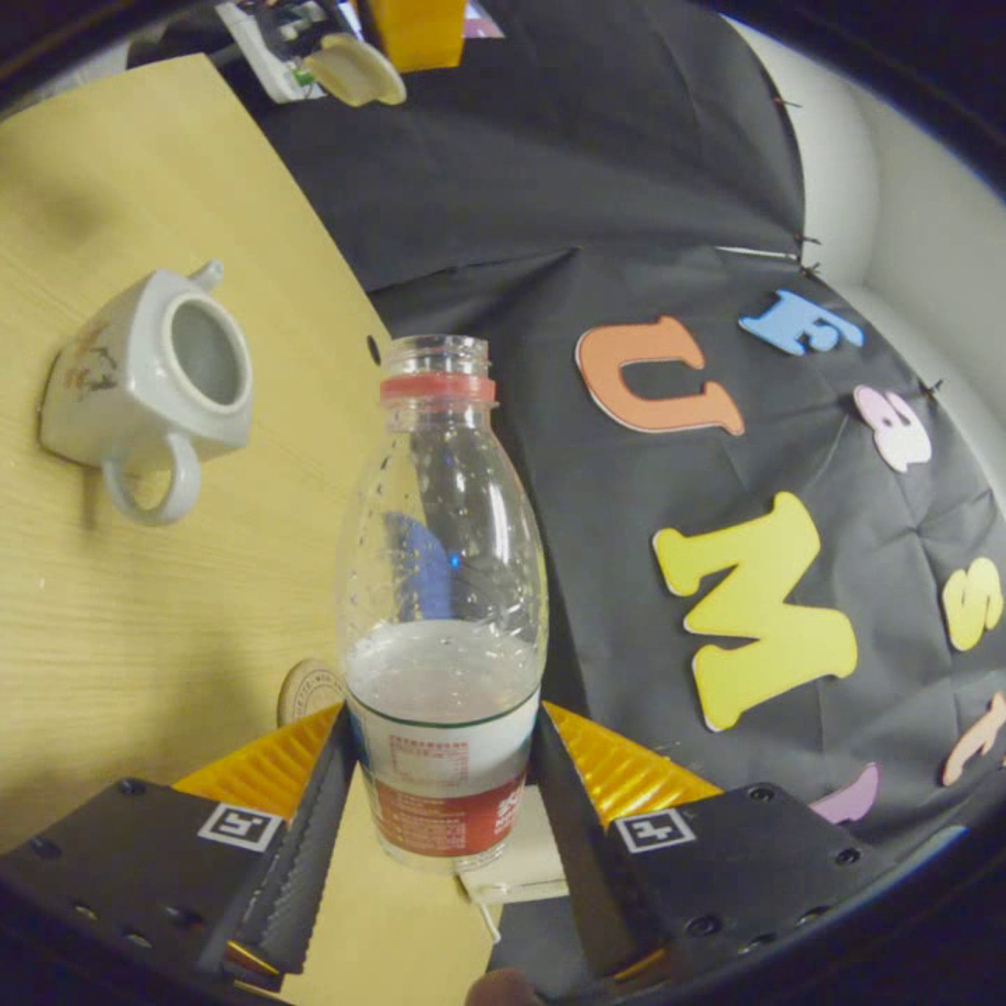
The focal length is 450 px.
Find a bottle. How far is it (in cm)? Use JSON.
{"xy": [443, 567], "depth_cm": 9.7}
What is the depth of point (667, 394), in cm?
74.8
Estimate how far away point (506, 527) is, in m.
0.103
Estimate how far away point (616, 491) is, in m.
0.662
